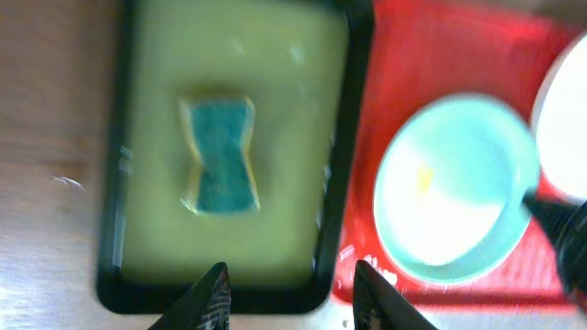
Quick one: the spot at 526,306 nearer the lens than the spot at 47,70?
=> Nope.
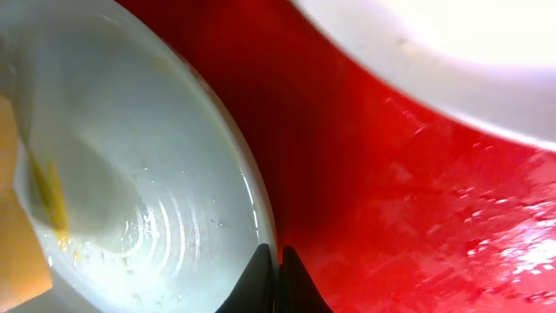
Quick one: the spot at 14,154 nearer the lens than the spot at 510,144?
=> Nope.
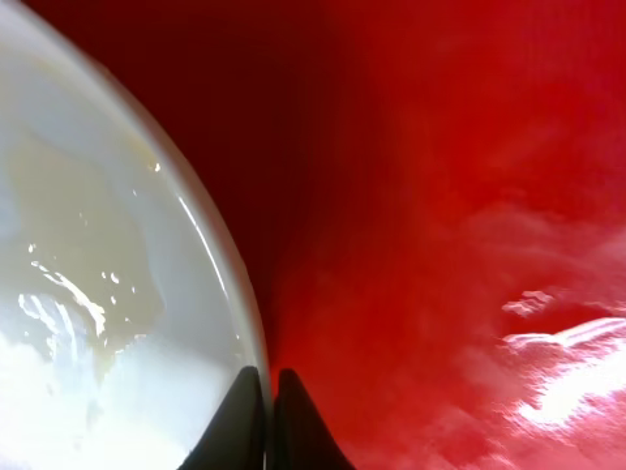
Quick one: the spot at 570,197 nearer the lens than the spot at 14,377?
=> Yep.
